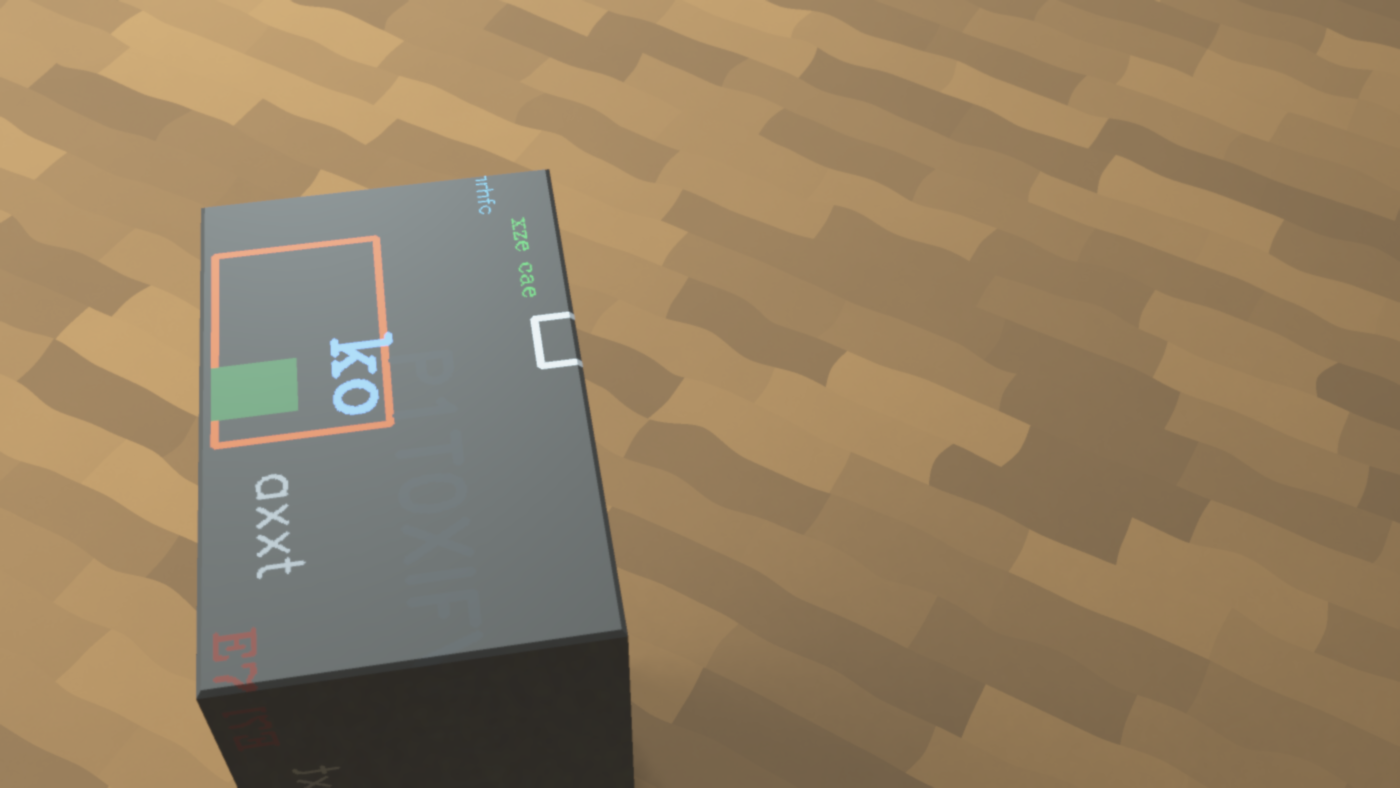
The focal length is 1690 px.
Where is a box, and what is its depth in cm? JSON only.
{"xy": [403, 497], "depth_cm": 24.0}
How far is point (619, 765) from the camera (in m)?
0.257
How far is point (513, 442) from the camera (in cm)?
24.6
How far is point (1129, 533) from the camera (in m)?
0.440
